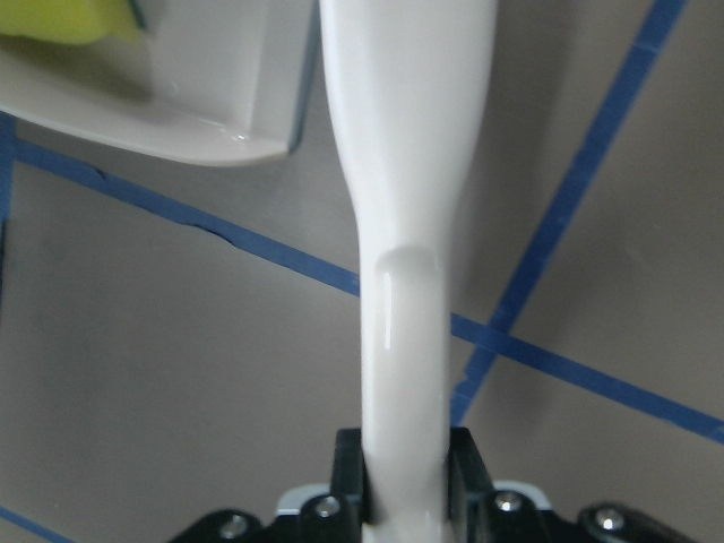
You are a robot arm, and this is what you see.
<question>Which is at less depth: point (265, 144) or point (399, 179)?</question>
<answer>point (399, 179)</answer>
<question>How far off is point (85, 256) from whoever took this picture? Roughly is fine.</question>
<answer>10 in</answer>
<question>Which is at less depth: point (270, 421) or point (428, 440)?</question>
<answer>point (428, 440)</answer>
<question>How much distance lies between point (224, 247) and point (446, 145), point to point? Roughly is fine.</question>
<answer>5 in</answer>
